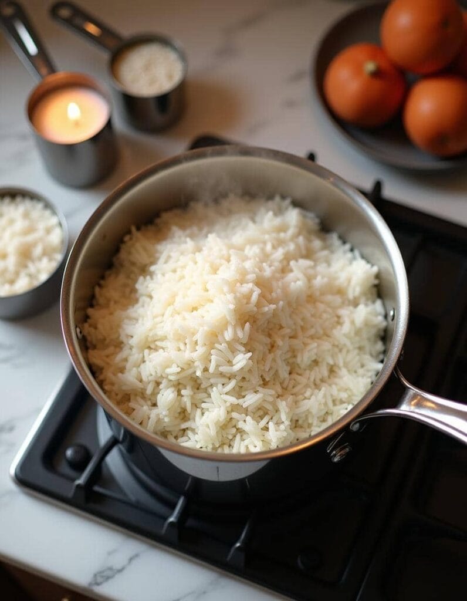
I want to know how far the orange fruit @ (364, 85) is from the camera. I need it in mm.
724 millimeters from the camera.
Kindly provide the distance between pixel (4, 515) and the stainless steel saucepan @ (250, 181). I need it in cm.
Around 27.3 centimeters.
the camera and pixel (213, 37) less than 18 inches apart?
No
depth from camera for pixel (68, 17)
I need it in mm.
Its depth is about 779 millimeters.
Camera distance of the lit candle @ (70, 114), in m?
I'd estimate 0.738 meters.
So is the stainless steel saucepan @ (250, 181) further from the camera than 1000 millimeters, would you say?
No
